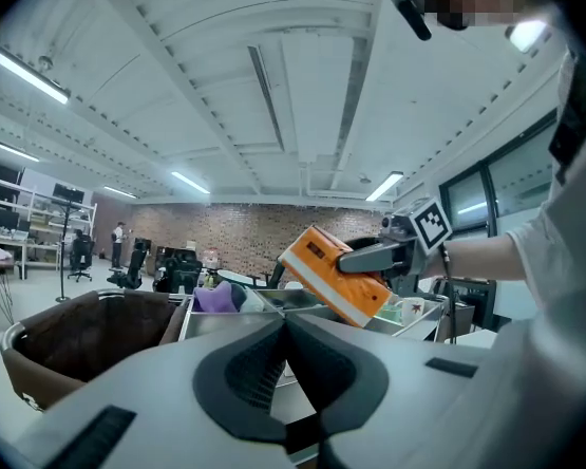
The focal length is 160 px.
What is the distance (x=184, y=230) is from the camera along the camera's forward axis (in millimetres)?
3953

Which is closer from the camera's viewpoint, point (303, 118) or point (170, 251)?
point (303, 118)

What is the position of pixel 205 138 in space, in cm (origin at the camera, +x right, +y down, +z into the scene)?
(-141.1, -157.7, 217.1)

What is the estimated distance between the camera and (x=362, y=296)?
20.3cm

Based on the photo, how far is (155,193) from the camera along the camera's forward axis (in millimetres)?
3672

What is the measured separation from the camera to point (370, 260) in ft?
0.663

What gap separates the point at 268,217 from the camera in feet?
13.077

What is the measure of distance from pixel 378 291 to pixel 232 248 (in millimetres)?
4034

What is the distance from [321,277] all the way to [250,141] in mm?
2678

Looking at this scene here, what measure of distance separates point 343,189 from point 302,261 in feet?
13.011

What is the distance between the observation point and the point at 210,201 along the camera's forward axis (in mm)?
3983

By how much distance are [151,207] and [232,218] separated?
3.068 metres

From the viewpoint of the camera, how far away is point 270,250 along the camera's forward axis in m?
3.844

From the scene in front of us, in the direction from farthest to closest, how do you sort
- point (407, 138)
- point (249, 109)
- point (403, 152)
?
point (403, 152), point (407, 138), point (249, 109)

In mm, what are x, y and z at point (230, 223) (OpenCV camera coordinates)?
(-1629, -297, 3987)

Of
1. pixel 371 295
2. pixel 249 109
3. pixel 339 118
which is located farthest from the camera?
pixel 249 109

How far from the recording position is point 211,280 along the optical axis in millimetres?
3409

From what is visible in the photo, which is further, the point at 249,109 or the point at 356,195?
the point at 356,195

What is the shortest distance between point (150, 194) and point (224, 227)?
274.0 cm

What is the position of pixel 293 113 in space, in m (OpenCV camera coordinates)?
(0.012, -1.218, 1.389)

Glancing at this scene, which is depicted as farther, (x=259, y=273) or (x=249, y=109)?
(x=259, y=273)

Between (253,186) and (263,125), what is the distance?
1788 millimetres

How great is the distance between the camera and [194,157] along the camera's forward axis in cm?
267.0
